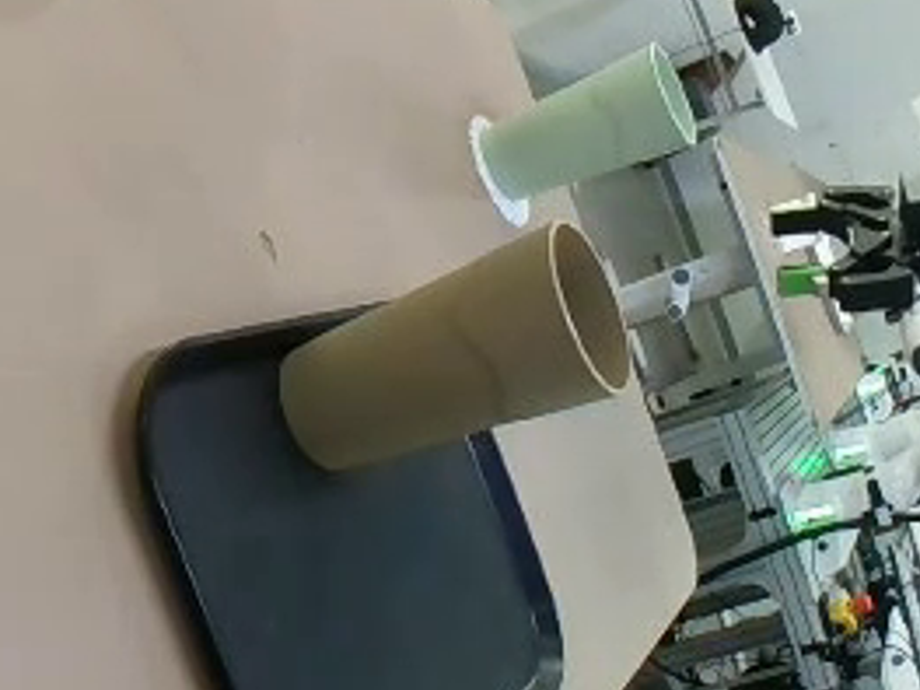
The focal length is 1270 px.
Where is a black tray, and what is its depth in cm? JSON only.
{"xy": [376, 611], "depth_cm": 64.1}
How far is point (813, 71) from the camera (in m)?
4.640
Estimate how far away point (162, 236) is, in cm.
56.2
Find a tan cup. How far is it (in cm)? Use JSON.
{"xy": [515, 337], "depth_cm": 54.9}
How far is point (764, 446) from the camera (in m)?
2.525
